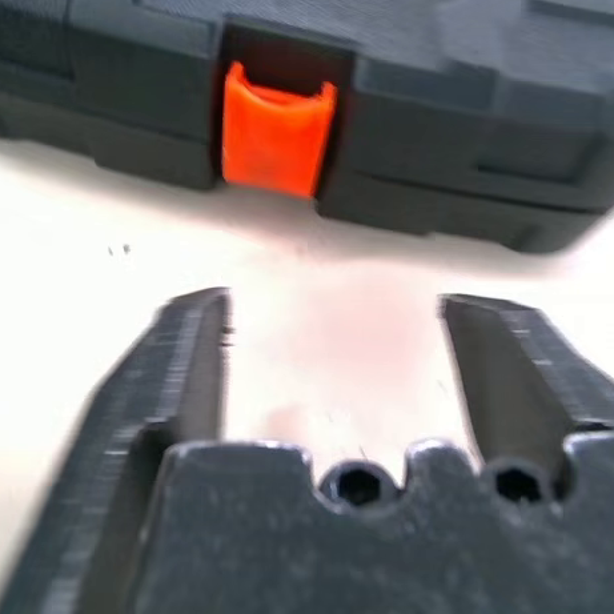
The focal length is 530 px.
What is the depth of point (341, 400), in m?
0.146
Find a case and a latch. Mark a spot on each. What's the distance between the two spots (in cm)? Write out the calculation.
Case: pixel (440, 55), depth ~ 13.6 cm
Latch: pixel (275, 127), depth ~ 13.7 cm
Offset in the image plane ~ 4.6 cm
Depth offset = 13.7 - 13.6 = 0.1 cm
Total distance = sqrt(offset in the image plane**2 + depth offset**2) = sqrt(4.6**2 + 0.1**2) = 4.6 cm
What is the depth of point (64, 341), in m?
0.143
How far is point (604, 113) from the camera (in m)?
0.137
